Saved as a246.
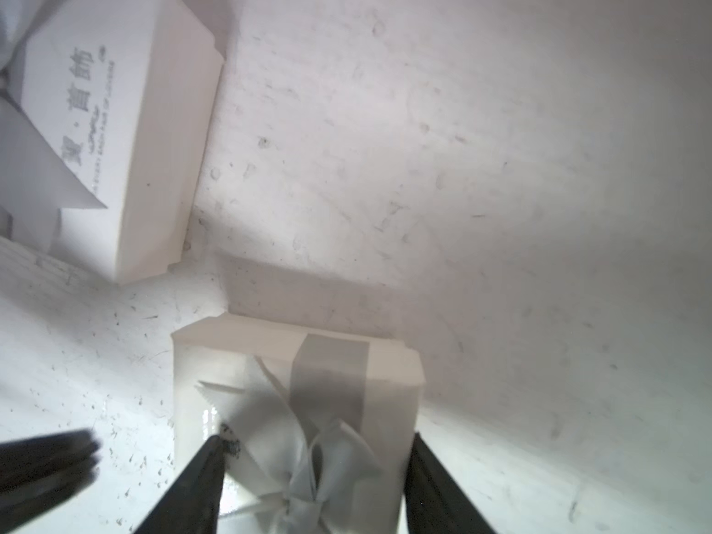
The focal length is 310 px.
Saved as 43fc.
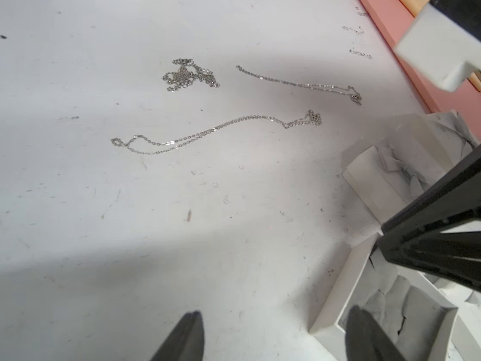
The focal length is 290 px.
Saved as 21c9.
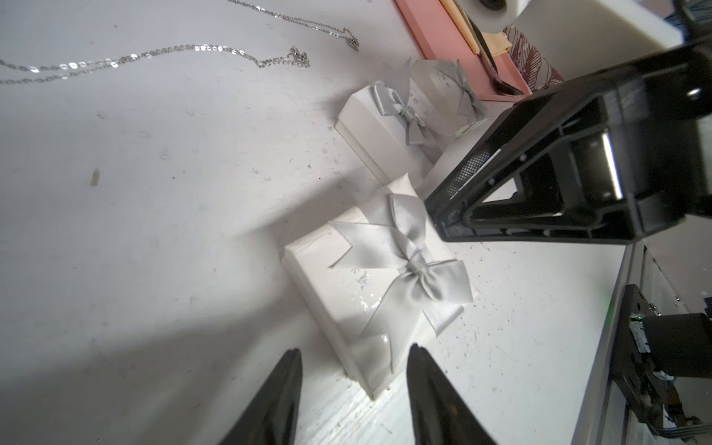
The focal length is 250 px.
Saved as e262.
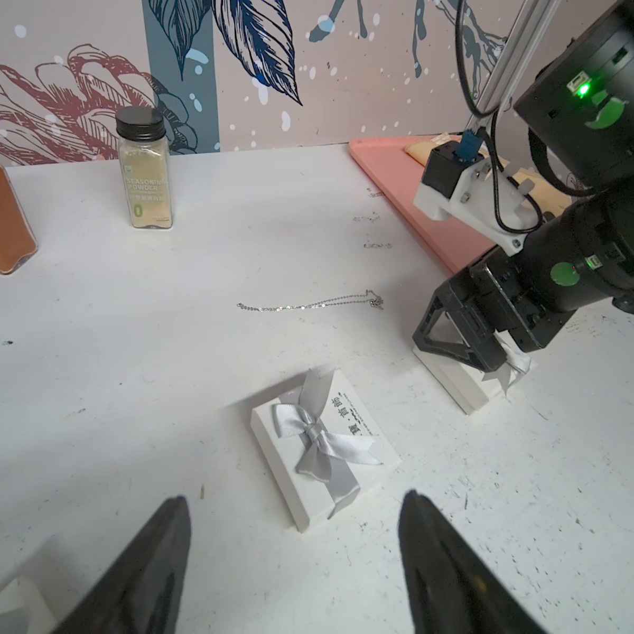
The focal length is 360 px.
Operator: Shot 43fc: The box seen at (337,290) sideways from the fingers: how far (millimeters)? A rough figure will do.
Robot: Right: 43 millimeters
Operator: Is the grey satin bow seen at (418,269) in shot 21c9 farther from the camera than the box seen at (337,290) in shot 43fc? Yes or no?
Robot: No
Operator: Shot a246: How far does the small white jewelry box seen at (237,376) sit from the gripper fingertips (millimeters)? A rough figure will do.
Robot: 33 millimeters
